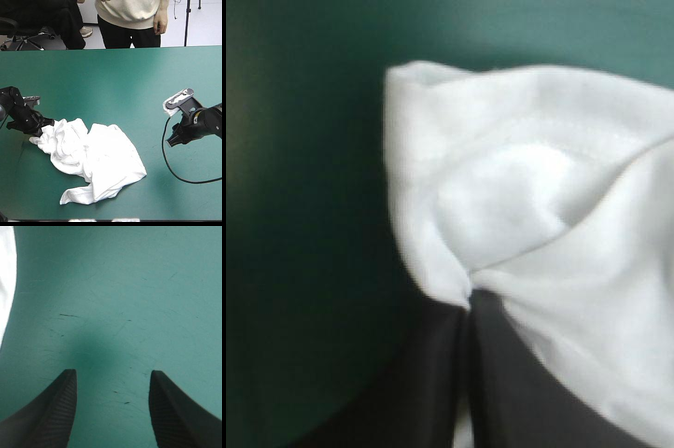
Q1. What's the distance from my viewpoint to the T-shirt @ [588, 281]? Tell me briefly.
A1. It's about 4.6 inches away.

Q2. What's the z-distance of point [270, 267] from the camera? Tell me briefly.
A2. I'd estimate 4.3 inches.

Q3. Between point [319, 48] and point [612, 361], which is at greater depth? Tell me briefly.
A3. Point [612, 361], it's more distant.

